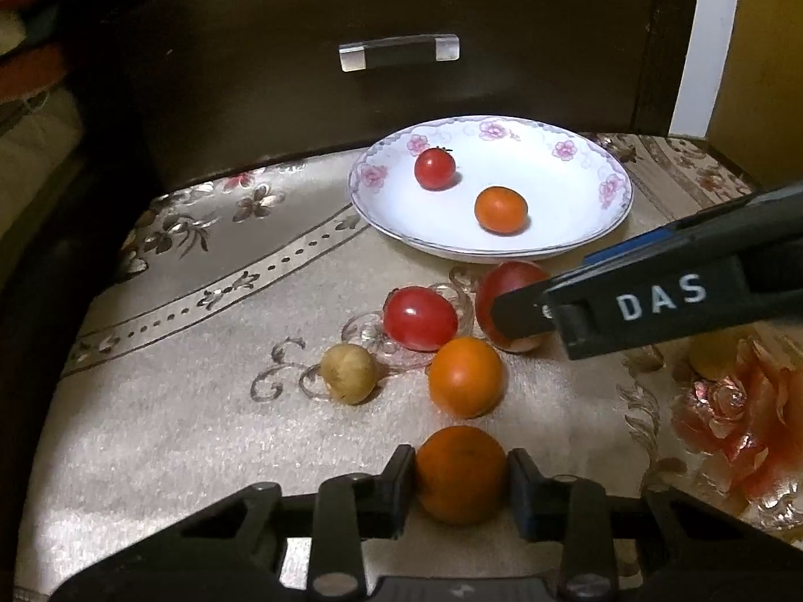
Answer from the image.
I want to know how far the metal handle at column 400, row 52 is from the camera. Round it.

0.26 m.

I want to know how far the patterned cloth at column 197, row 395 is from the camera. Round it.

0.19 m.

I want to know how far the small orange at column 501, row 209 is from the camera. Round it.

0.24 m.

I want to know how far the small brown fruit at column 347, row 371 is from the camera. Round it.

0.18 m.

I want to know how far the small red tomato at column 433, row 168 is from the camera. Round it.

0.27 m.

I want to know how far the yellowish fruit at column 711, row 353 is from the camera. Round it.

0.19 m.

